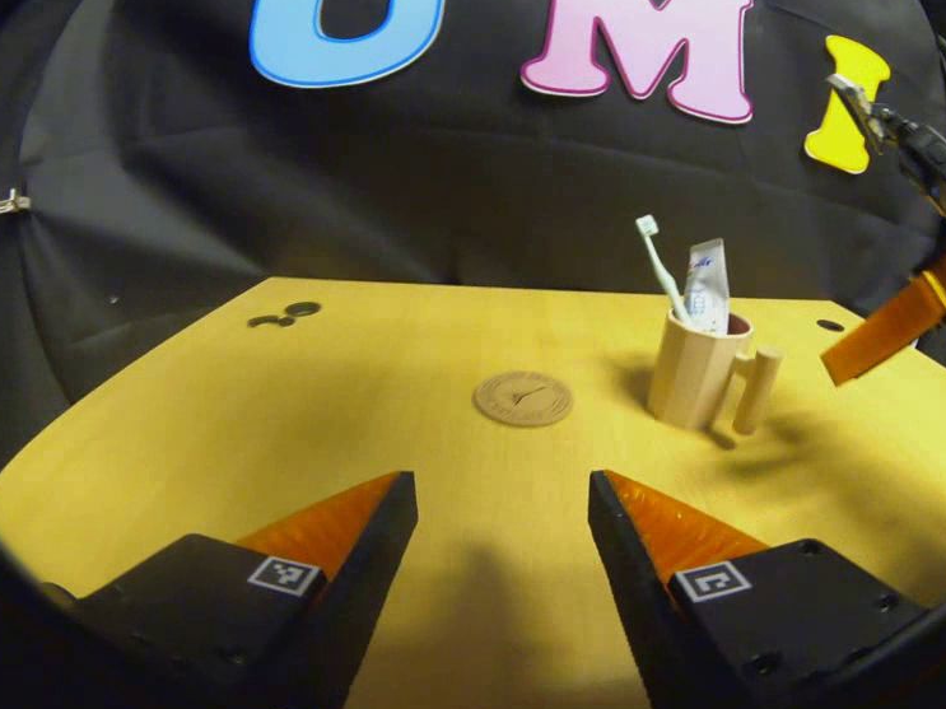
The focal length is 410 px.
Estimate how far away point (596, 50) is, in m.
0.454
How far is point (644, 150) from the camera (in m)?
0.534
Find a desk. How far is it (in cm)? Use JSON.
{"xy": [308, 429], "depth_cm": 27.8}
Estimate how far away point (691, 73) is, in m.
0.468
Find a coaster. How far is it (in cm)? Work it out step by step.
Position in the image: (525, 400)
Opposite edges: (471, 399), (573, 399)
Span in the image = 573 - 471 = 102 px
True span ~ 9.0 cm
Distance = focal length * true span / span in the image = 410 * 9.0 / 102 = 36.2 cm
